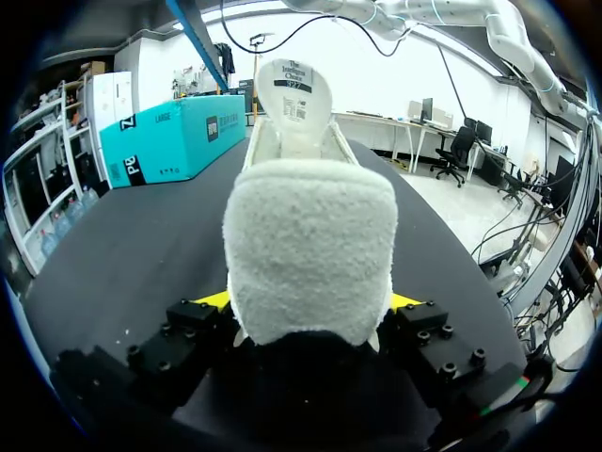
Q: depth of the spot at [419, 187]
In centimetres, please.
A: 217.5 cm
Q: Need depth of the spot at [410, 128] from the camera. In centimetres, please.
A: 263.1 cm
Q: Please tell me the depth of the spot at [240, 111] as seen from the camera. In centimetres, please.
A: 54.8 cm
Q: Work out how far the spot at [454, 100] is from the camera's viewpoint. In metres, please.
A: 2.415 m
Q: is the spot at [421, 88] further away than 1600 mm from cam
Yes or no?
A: Yes
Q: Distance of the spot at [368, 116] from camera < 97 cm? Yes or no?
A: No
